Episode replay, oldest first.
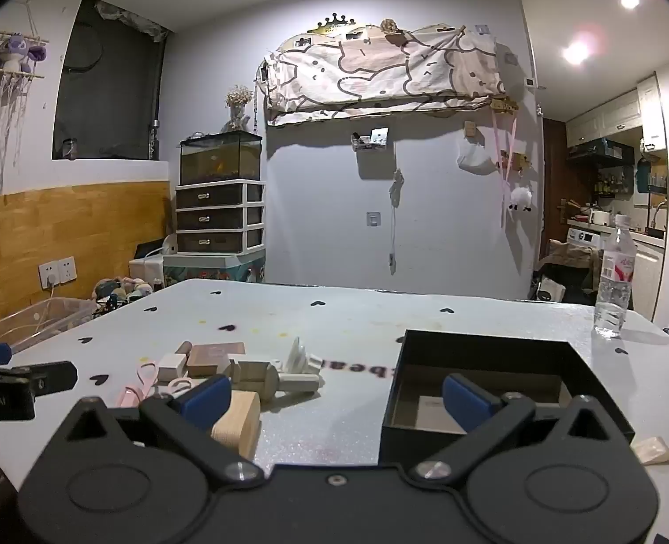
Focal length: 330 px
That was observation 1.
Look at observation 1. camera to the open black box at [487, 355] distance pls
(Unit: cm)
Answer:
Roughly 32.7 cm.
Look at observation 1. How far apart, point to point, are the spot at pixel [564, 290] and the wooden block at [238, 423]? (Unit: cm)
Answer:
Estimated: 120.0 cm.
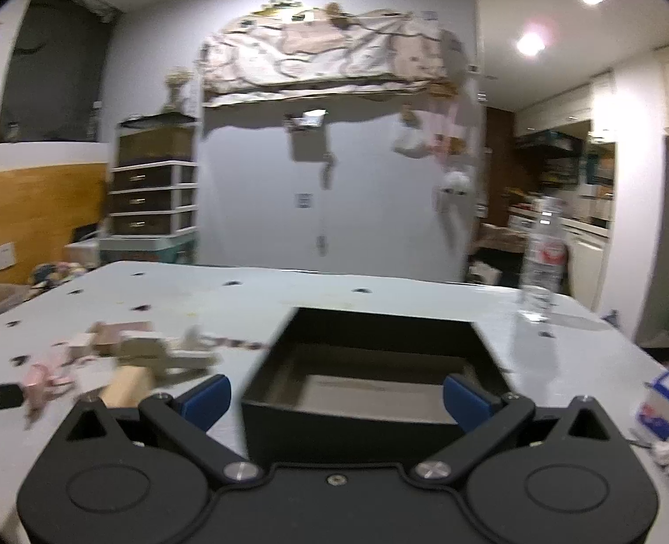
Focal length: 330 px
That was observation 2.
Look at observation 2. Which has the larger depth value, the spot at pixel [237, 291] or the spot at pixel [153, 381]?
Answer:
The spot at pixel [237, 291] is the more distant one.
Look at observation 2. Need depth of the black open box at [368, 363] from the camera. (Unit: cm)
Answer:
35.1 cm or so.
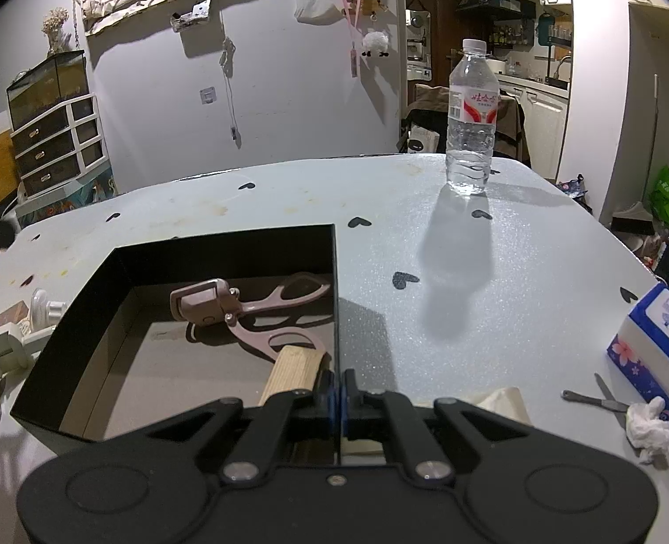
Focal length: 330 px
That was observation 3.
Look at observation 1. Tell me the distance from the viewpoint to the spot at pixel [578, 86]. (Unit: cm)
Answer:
I'd say 166.3 cm.
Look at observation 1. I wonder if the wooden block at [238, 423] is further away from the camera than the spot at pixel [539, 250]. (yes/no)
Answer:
No.
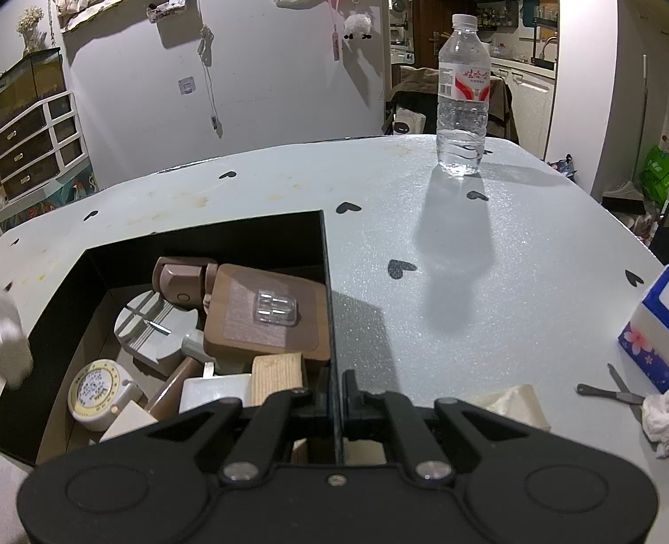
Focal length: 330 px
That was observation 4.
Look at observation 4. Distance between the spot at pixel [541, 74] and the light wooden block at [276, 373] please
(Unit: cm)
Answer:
They're about 207.0 cm apart.
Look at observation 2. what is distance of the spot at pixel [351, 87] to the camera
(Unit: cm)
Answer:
Approximately 109.2 cm.
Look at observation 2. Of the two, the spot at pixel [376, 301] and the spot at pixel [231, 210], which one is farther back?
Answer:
I'd go with the spot at pixel [231, 210].
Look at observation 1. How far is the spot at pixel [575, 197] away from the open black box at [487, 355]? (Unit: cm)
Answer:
Somewhere around 343.2 cm.
